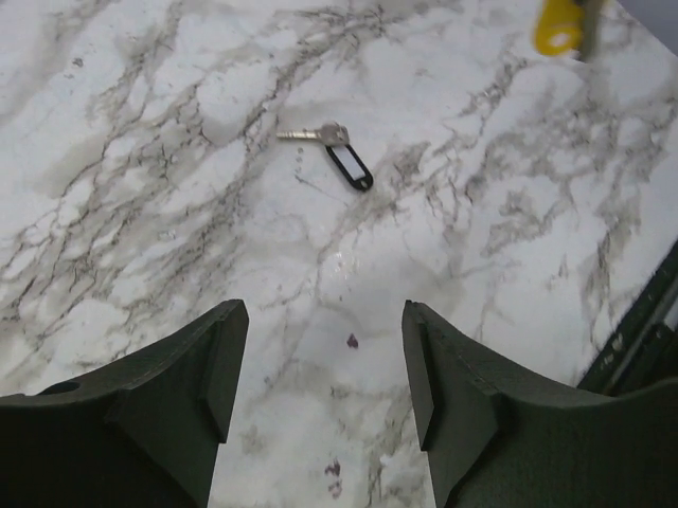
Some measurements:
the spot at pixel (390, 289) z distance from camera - 29.4 cm
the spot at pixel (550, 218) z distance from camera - 33.8 cm
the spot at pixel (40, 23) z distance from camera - 29.5 cm
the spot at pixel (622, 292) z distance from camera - 33.3 cm
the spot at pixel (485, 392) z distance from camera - 7.0 cm
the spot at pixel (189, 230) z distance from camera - 27.6 cm
